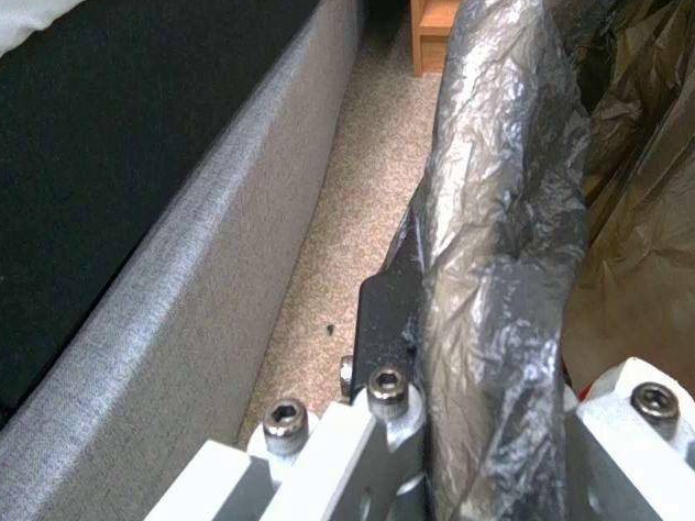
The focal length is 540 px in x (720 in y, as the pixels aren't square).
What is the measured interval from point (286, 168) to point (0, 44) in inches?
11.23

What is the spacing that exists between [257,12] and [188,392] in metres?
0.25

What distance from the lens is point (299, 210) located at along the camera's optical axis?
593mm

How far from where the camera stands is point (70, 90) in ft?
1.05

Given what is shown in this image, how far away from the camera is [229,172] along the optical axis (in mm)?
445

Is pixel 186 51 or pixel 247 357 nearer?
pixel 186 51

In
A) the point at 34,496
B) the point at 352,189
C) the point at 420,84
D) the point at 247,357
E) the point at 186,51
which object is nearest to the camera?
the point at 34,496

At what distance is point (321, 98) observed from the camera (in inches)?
25.40

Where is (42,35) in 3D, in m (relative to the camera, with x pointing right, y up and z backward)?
(-0.166, 0.092, -0.301)

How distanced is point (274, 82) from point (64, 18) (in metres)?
0.23

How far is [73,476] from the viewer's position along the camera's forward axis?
323mm

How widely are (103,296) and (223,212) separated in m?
0.10

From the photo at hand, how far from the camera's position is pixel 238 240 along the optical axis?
1.492 ft

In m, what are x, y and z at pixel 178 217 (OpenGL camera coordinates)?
(-0.126, 0.025, -0.414)

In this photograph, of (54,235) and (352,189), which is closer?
(54,235)

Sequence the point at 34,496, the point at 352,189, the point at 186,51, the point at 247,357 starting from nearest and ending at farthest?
the point at 34,496
the point at 186,51
the point at 247,357
the point at 352,189

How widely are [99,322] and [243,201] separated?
0.14 m

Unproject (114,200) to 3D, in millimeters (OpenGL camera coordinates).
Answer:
(-151, 30, -363)

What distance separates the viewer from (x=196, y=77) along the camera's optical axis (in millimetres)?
416

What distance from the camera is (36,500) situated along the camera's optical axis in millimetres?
307

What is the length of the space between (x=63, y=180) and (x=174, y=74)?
103 millimetres

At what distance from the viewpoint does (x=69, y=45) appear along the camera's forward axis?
317 mm

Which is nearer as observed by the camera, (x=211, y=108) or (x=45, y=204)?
(x=45, y=204)
